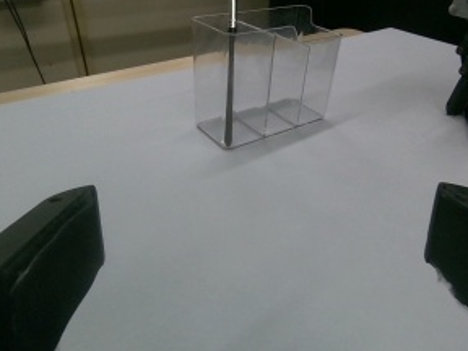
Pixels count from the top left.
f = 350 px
Q: Give your best guess for how wide the organizer seen at (x=285, y=49) is. Measure in inches. Return JSON.
A: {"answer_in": 5.1}
Q: Estimate depth: the organizer seen at (x=285, y=49). Measure in inches. Return JSON.
A: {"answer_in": 11.3}
